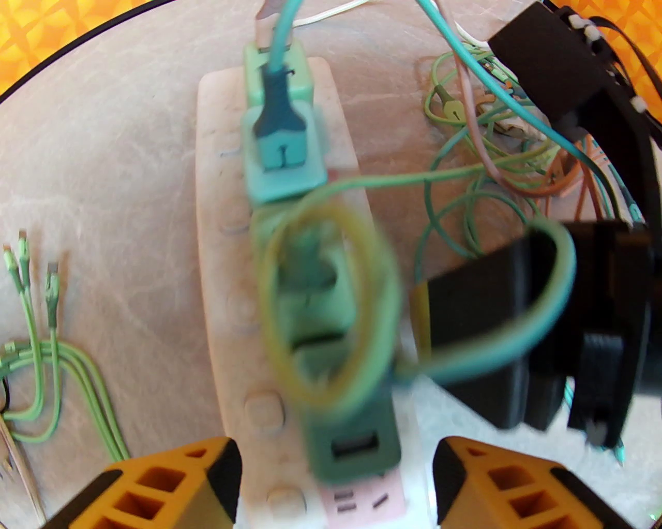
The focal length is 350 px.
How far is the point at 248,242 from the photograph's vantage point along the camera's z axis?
0.142 meters

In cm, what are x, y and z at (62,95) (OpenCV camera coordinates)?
(-23.6, -16.1, 19.8)

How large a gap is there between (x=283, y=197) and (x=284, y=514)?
122 millimetres

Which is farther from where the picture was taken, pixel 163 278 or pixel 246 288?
pixel 163 278

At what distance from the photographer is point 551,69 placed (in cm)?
7.6

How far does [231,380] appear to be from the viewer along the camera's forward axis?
5.06 inches

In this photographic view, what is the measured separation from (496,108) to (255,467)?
0.247 meters

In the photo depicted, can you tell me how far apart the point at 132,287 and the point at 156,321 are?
0.97 inches

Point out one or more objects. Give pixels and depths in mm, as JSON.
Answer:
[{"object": "strip", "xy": [222, 206], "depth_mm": 146}, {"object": "dark green adapter", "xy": [351, 439], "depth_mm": 86}]

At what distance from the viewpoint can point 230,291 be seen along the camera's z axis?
137 millimetres

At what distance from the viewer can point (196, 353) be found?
16.0cm

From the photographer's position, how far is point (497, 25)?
0.816 feet

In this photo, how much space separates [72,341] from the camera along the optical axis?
0.155 metres

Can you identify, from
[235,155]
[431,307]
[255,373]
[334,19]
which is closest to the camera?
[431,307]

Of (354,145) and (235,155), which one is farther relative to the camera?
(354,145)

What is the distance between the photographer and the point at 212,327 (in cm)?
13.4

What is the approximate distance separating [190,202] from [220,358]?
0.094 metres

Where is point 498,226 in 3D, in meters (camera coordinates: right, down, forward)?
(0.102, -0.030, 0.188)
